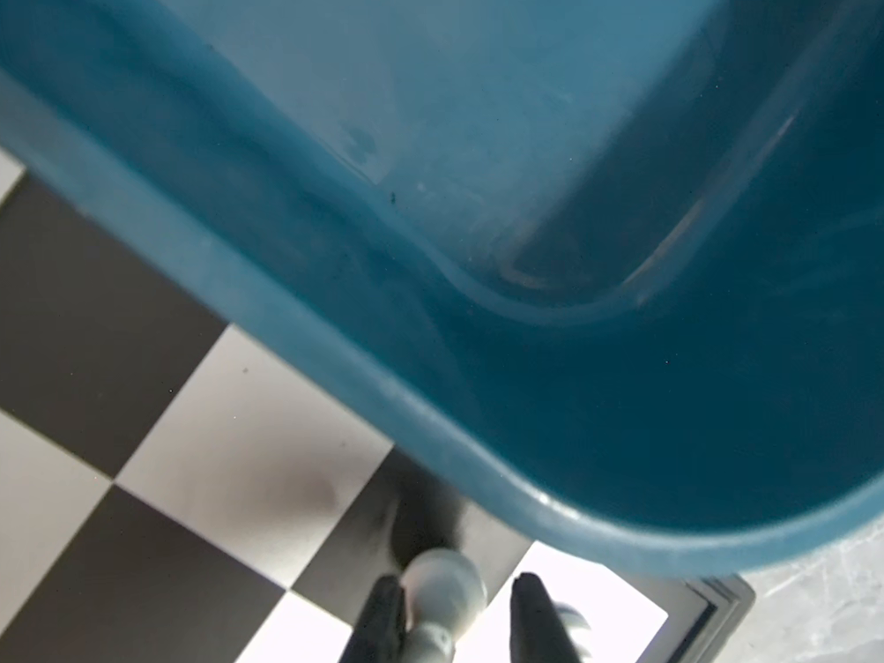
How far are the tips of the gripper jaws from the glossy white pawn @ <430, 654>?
6 millimetres
